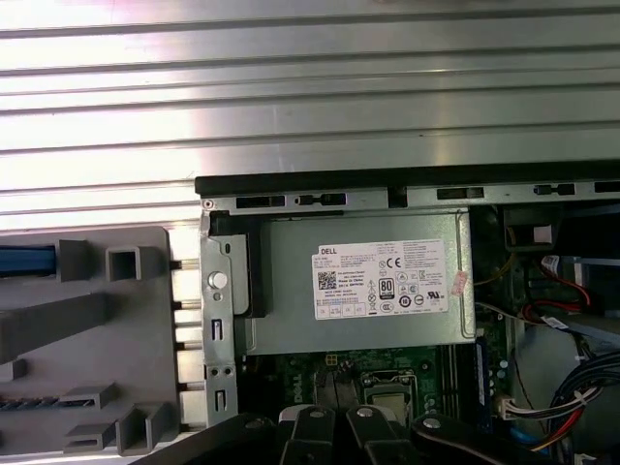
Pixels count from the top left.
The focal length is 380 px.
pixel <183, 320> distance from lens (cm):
37
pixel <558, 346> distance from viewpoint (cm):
37
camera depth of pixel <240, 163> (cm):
38
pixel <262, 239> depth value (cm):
22
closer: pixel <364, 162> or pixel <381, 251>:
pixel <381, 251>
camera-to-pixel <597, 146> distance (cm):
38
